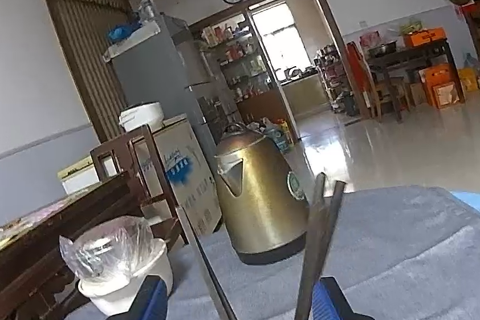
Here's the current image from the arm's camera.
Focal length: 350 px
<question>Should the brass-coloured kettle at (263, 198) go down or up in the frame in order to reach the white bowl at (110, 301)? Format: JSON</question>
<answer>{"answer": "down"}</answer>
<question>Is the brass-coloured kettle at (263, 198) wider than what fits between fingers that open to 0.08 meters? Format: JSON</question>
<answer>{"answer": true}</answer>
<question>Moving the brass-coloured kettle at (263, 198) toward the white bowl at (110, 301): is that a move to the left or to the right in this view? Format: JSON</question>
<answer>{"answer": "left"}</answer>
